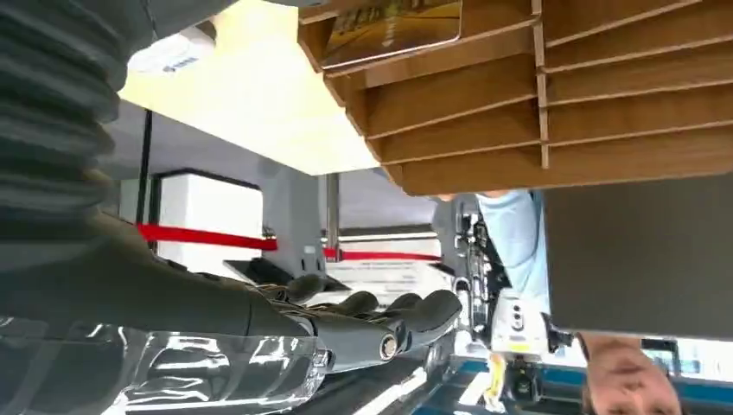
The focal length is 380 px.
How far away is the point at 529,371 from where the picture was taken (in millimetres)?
1895

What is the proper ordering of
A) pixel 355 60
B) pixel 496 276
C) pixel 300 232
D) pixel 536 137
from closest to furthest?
pixel 355 60 → pixel 536 137 → pixel 300 232 → pixel 496 276

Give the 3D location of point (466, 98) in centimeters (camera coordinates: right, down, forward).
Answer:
(5.5, -6.1, 20.4)

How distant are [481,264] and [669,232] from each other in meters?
1.928

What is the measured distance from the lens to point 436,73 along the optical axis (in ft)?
0.705

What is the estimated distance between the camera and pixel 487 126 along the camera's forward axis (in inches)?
8.74

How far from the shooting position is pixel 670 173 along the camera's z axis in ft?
0.678

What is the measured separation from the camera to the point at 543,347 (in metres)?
1.873

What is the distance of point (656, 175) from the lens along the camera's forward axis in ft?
0.686

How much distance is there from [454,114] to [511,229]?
27.02 inches

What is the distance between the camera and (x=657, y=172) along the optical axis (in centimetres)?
20.9

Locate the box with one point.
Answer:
(536, 113)

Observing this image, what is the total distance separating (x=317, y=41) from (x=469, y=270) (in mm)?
2085

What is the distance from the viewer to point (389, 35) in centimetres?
14.5

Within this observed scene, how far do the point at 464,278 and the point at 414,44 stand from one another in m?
2.133

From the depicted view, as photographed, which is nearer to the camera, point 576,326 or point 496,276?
point 576,326

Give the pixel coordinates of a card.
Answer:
(392, 29)

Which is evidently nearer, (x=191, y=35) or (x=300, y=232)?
(x=191, y=35)

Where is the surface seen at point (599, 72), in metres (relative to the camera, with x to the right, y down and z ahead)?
(0.114, -0.068, 0.182)
